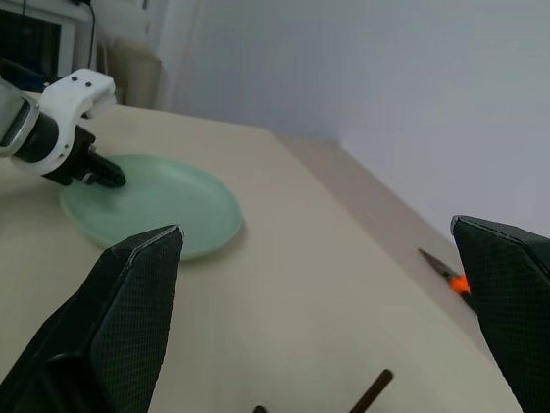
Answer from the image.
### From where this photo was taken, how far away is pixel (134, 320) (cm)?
approx. 7.1 centimetres

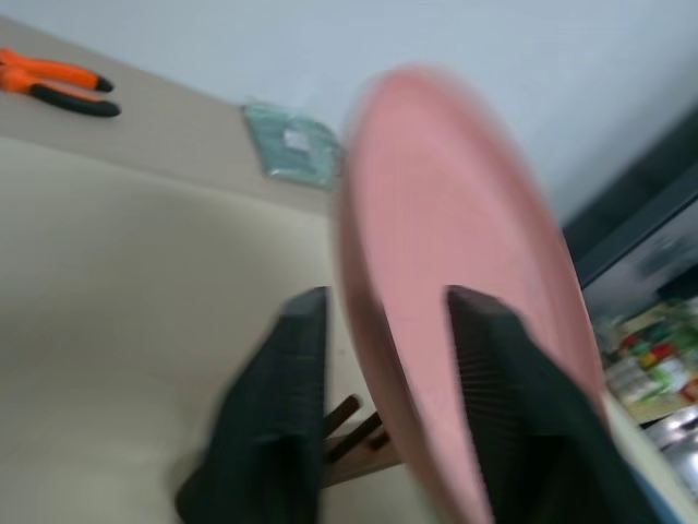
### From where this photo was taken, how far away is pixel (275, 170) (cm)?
approx. 49.7 centimetres

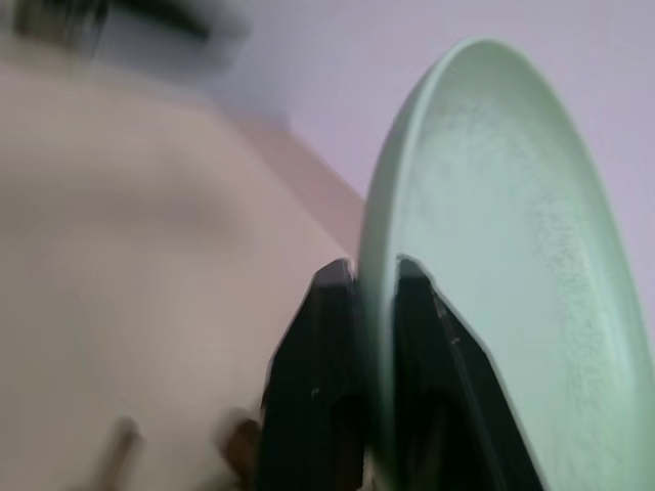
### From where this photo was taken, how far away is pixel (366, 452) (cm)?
approx. 6.6 centimetres

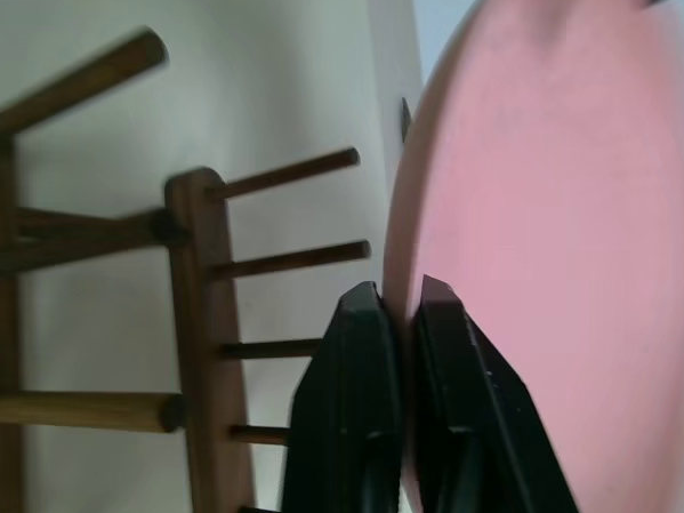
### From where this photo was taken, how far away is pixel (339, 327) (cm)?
approx. 7.3 centimetres

